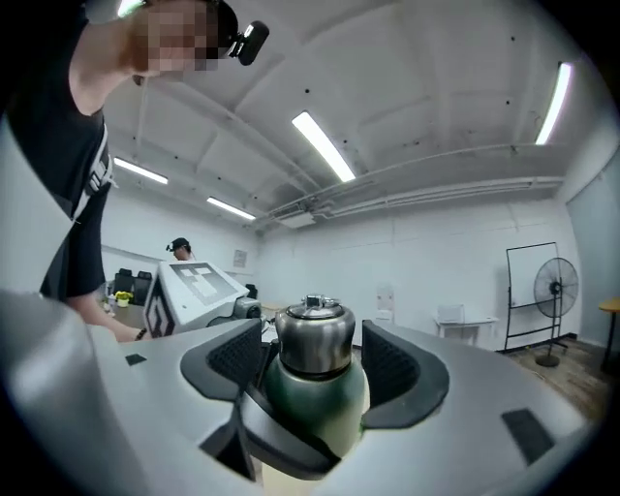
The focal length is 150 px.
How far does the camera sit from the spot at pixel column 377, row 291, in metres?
2.495 metres
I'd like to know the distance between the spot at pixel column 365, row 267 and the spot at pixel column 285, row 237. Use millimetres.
2570 millimetres
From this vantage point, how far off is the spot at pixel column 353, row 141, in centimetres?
214.0 centimetres
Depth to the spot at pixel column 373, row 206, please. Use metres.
2.478 metres
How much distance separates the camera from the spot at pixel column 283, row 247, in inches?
169.9 inches
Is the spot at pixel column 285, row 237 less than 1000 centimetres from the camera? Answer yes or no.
yes
